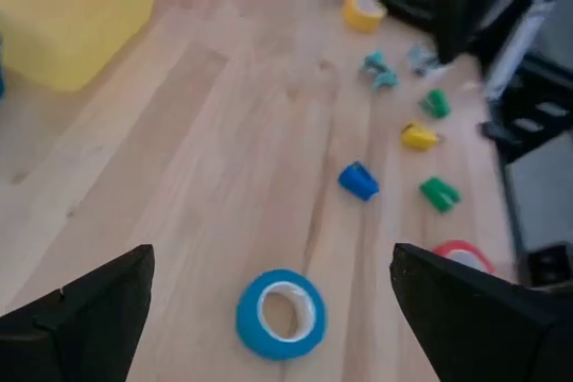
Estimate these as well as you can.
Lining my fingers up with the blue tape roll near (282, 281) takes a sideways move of 0.9 inches right.
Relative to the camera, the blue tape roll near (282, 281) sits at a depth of 9.9 inches.
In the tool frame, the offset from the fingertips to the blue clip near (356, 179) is 4.2 inches right, 1.8 inches down and 9.0 inches forward.
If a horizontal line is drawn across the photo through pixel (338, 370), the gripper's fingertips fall above it.
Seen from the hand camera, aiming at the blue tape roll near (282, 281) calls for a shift down.
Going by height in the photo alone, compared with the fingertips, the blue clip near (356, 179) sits higher.
